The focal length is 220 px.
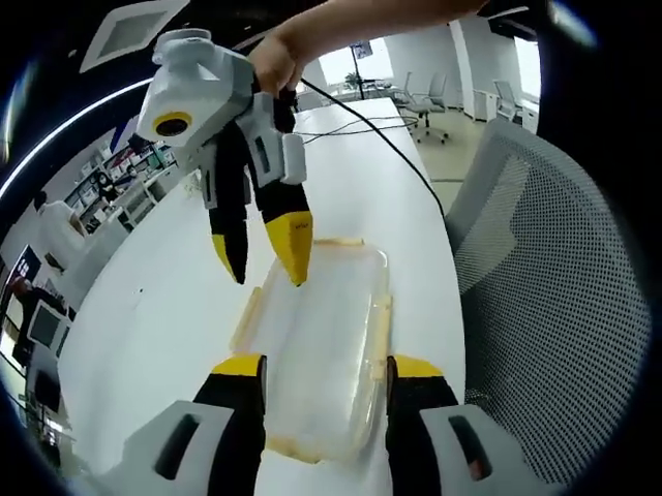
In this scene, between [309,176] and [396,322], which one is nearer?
[396,322]

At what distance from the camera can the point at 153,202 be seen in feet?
7.552

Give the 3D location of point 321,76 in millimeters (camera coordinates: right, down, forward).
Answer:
(-154, -4116, 3810)

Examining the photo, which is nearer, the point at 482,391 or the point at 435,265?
the point at 482,391

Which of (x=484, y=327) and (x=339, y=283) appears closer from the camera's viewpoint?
(x=484, y=327)

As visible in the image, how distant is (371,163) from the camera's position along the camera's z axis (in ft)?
1.556

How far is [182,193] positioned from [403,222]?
90.8 centimetres

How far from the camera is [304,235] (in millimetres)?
136

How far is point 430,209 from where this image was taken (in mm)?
316

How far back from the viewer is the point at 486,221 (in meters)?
0.215

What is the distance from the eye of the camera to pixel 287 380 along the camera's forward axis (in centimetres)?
18.8

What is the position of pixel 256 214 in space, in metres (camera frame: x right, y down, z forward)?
(-0.148, -0.085, 0.430)

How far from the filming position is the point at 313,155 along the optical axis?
60.2 centimetres

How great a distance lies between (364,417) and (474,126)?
4.480m

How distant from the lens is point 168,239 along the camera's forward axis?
491mm

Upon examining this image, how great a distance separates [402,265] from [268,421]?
0.753ft

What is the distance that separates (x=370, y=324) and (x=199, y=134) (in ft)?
0.751
